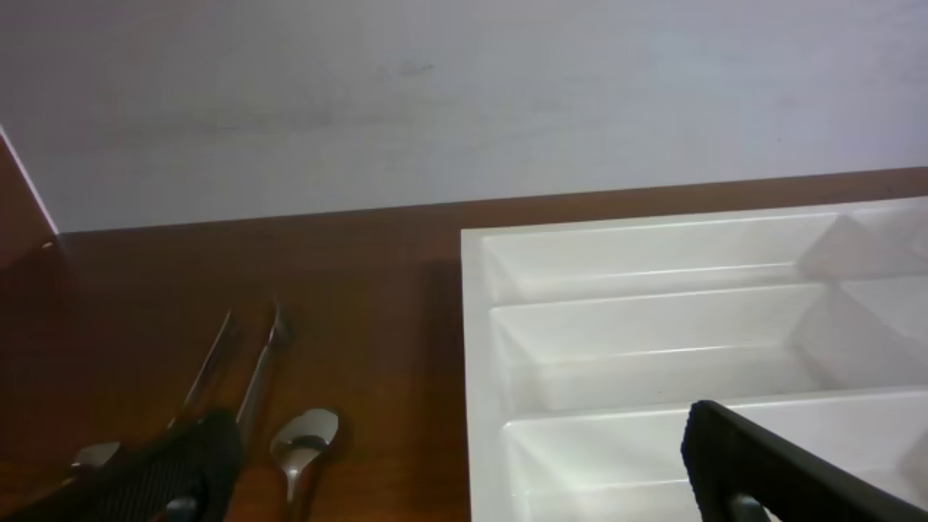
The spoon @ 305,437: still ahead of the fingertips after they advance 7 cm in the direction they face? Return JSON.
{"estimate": true}

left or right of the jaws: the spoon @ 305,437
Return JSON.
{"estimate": "left"}

